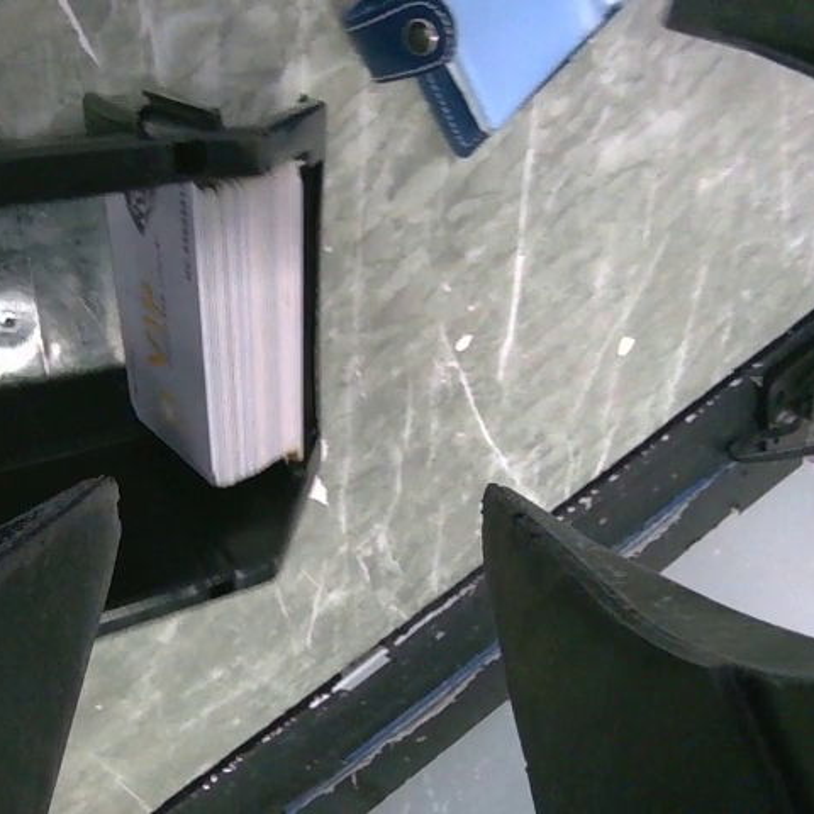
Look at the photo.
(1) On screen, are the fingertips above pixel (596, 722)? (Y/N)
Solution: Y.
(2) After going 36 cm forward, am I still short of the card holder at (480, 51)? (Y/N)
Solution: N.
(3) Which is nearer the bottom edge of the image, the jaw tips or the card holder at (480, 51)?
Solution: The jaw tips.
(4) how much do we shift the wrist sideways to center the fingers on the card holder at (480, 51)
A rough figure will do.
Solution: Right by 6 cm.
